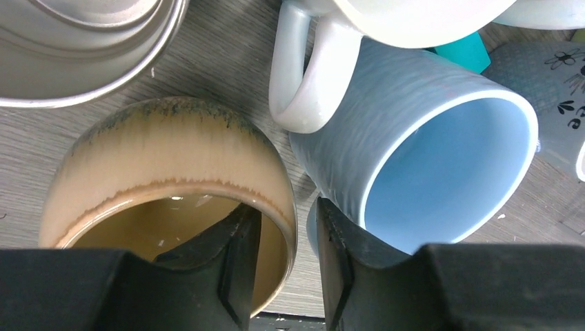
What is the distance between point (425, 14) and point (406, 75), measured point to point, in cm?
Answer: 3.7 centimeters
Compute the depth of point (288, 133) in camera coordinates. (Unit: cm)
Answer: 18.4 centimeters
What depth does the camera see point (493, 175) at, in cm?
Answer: 15.3 centimeters
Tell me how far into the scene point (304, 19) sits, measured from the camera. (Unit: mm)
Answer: 135 millimeters
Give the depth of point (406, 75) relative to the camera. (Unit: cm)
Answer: 12.4 centimeters
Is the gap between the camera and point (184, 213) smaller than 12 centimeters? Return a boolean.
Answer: false
